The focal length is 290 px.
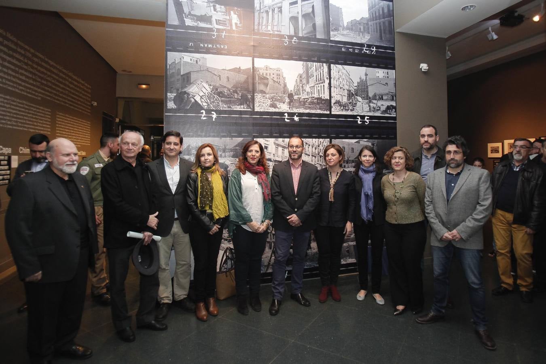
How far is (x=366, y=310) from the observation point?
3043 millimetres

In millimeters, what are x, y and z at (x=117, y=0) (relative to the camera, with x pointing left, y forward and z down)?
(1922, 3564, -2236)

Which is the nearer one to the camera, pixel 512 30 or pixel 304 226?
pixel 304 226

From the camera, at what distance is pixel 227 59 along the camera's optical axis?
3.62 meters

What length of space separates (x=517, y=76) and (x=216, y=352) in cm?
874

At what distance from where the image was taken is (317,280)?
156 inches

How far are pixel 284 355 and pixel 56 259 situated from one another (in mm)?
1844

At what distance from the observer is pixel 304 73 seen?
12.8 feet

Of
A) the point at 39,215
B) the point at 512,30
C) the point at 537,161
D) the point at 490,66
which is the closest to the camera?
the point at 39,215

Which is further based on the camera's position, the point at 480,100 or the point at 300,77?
the point at 480,100

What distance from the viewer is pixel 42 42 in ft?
14.6

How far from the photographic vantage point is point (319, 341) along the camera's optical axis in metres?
2.48

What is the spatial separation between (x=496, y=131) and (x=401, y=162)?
6.41 m

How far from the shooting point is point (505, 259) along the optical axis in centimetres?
340

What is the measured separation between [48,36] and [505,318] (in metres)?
7.16

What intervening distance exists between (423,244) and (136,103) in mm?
8651

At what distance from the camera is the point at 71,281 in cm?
220

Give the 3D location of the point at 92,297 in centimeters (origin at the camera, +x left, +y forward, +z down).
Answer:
(211, 337, 134)

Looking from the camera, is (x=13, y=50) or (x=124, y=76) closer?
(x=13, y=50)

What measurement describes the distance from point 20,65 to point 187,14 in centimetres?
247

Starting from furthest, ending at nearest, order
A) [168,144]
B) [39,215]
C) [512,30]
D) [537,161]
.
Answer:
[512,30]
[537,161]
[168,144]
[39,215]

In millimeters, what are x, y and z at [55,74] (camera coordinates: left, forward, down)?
(3624, 4820, -1797)

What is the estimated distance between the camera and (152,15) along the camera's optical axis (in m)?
3.90
